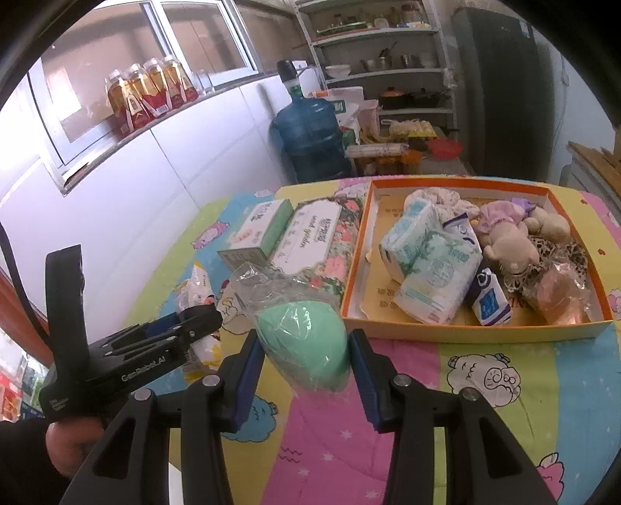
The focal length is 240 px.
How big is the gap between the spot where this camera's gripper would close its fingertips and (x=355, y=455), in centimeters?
11.2

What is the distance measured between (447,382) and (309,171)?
3.295 ft

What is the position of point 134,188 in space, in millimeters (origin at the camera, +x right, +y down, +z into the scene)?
(-375, -179, 390)

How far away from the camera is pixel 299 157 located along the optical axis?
0.953 m

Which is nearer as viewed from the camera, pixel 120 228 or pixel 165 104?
pixel 120 228

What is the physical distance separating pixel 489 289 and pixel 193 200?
0.634 meters

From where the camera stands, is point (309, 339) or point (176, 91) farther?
point (176, 91)

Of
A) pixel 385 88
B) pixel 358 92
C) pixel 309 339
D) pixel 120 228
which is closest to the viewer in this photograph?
pixel 309 339

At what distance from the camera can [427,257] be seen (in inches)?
7.29

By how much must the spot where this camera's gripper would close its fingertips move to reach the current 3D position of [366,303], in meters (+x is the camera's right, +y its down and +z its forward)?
(0.056, -0.005, 0.096)

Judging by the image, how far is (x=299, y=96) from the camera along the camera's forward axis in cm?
77.7

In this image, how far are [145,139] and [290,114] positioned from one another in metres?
0.618

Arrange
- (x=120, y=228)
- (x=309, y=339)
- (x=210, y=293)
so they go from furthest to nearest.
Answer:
(x=120, y=228), (x=210, y=293), (x=309, y=339)

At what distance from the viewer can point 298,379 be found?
3.96 inches

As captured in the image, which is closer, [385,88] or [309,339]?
[309,339]

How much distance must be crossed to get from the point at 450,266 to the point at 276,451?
212mm

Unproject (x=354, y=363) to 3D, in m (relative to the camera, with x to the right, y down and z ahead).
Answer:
(0.021, 0.042, 0.101)

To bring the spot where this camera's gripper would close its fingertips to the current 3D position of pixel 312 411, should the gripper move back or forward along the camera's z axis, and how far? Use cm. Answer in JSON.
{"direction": "forward", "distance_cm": 4.9}

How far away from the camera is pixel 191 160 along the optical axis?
53.3 cm

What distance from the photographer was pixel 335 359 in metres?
0.100

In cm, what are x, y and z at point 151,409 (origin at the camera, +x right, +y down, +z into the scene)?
(-5.2, 4.6, 5.6)

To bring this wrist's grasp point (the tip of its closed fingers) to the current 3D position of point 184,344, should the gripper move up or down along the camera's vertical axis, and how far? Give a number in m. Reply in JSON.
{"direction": "down", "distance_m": 0.020}

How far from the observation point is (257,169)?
811 mm

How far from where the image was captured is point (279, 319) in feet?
0.338

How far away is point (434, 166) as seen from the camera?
88.0 cm

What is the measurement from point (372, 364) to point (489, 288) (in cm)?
14.1

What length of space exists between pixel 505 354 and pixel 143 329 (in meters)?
0.337
